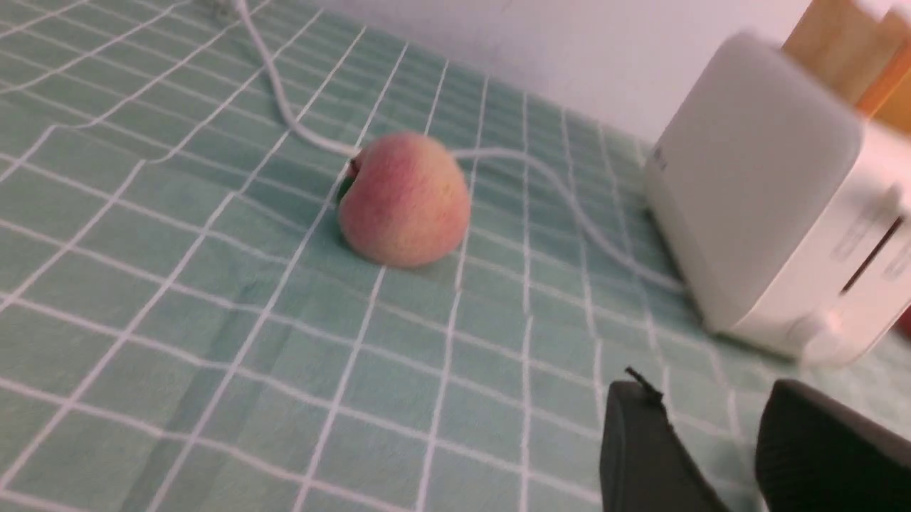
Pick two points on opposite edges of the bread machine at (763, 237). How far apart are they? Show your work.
True size: about 16.1 cm
Edge pixels: (701, 314), (861, 120)
Apparent size = sqrt((861 - 701)^2 + (314 - 120)^2) = 251 px
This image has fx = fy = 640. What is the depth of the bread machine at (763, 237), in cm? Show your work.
Distance from the camera = focal length * true size / apparent size = 640 * 16.1 / 251 = 41.1 cm
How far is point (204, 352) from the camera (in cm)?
27.0
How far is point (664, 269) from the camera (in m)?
0.509
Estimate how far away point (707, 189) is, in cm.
49.1
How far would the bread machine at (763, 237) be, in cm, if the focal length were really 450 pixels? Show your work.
Distance from the camera = focal length * true size / apparent size = 450 * 16.1 / 251 = 28.9 cm
